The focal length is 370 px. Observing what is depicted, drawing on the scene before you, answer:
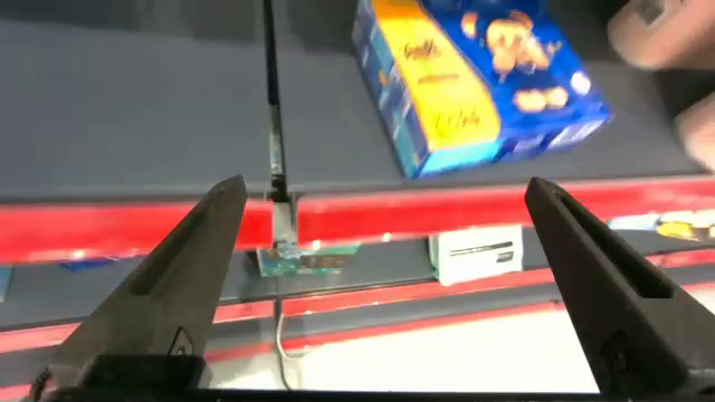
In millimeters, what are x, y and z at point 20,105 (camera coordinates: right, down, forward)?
(-211, -61, 229)

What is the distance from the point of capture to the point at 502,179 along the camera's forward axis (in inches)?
11.35

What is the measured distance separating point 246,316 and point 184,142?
447 mm

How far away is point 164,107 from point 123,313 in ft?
0.72

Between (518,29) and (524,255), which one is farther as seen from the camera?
(524,255)

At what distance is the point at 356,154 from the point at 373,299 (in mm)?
451

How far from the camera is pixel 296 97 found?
0.28 m

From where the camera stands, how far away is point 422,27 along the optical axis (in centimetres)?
26.9

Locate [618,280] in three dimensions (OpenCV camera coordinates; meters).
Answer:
(0.056, 0.017, 0.079)

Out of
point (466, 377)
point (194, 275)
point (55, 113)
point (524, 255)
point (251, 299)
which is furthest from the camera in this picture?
point (466, 377)

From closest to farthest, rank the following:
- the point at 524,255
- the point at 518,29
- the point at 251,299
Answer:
the point at 518,29
the point at 251,299
the point at 524,255

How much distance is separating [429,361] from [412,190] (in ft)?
3.14

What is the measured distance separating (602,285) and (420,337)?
43.34 inches

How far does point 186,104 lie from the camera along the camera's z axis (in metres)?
0.26

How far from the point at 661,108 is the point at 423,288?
1.467 feet

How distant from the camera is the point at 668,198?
0.34 meters

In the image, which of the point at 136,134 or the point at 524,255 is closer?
the point at 136,134

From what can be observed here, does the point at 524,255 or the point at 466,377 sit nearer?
the point at 524,255

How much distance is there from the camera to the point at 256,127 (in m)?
0.26

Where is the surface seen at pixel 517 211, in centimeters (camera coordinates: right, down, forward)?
(13.7, 0.8, 31.0)

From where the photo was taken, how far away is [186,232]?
0.300 ft

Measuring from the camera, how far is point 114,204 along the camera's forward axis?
0.721ft

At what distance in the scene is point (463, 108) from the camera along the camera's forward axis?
0.811 feet
